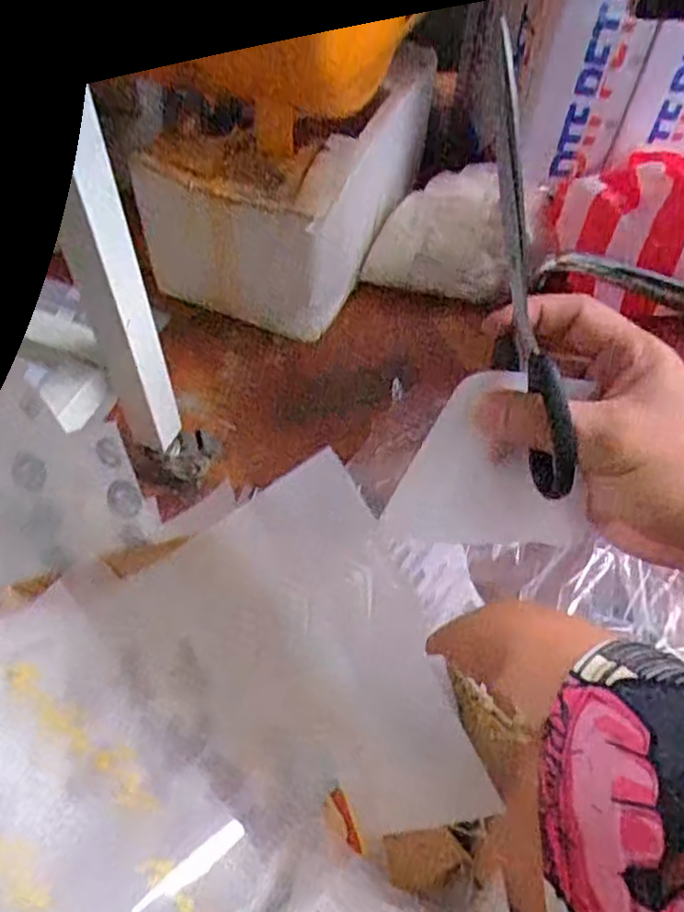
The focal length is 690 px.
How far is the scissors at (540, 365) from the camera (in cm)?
28.2
